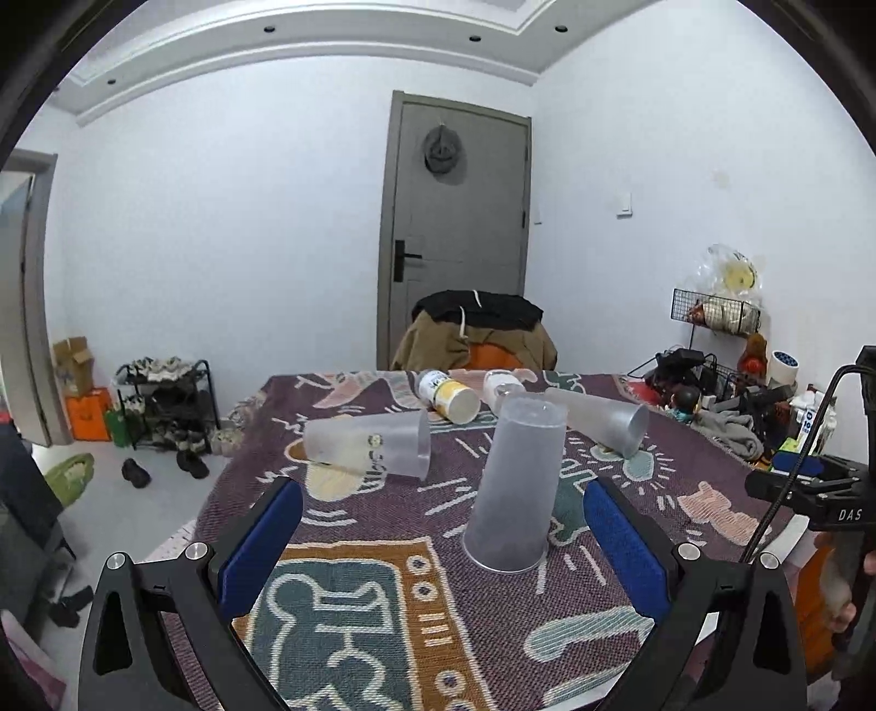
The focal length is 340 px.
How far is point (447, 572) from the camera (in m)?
0.259
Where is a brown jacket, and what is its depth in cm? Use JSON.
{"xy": [430, 344], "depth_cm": 122.1}
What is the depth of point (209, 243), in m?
1.402
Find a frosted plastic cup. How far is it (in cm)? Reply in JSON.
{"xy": [509, 524], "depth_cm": 25.4}
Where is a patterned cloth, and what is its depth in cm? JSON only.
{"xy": [375, 613], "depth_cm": 21.2}
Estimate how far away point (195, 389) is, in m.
1.473
